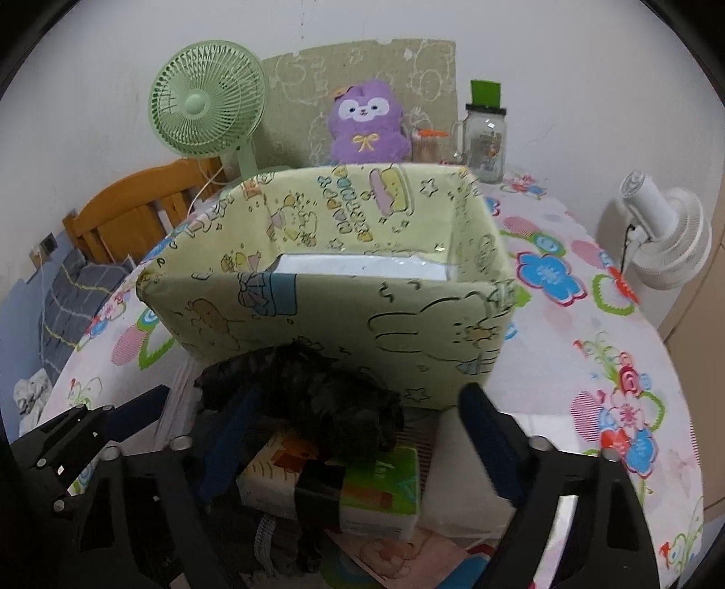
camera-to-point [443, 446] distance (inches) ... 5.0
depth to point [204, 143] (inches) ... 13.2
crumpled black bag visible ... Y
